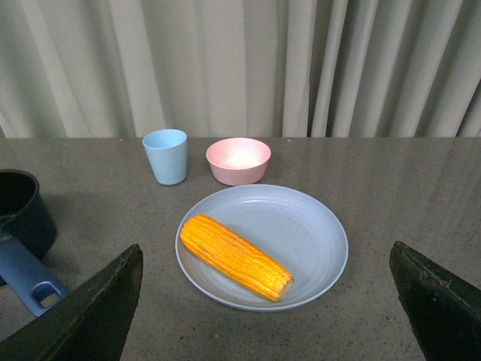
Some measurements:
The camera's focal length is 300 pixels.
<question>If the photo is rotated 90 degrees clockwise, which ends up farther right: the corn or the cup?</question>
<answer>The cup.</answer>
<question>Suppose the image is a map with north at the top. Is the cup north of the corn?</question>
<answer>Yes.</answer>
